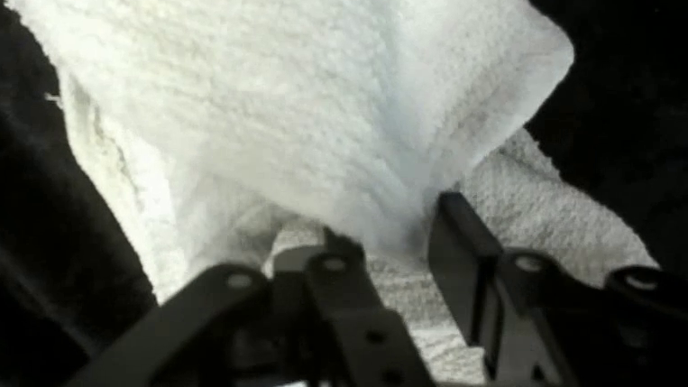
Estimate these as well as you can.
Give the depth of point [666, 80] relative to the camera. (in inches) Roughly 6.9 inches.
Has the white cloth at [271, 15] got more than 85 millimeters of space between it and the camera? yes
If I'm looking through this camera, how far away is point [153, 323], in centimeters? About 10.7 centimeters.
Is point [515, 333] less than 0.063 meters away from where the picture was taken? no
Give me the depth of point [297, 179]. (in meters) 0.150 meters.
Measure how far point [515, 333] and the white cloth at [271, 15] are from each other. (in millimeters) Roughly 83 millimeters in a straight line.
